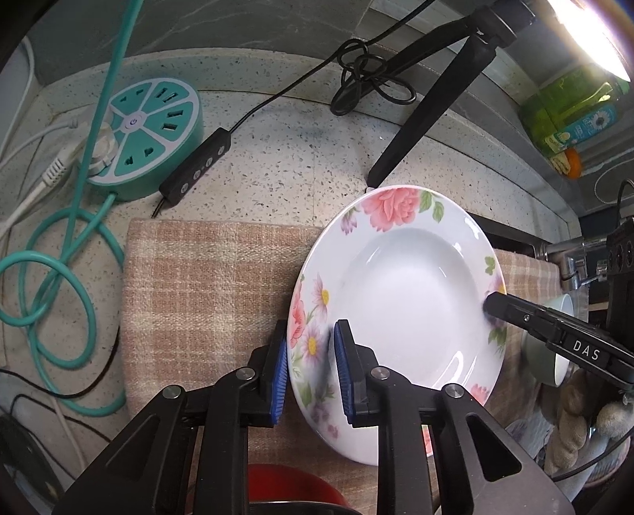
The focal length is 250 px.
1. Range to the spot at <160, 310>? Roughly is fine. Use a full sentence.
The scene depth at the spot at <160, 310> is 0.11 meters.
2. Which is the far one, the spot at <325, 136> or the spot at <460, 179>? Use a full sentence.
Depth comparison of the spot at <325, 136> and the spot at <460, 179>: the farther is the spot at <460, 179>.
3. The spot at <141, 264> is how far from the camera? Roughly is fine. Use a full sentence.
As far as I can tell, the spot at <141, 264> is 0.11 meters from the camera.
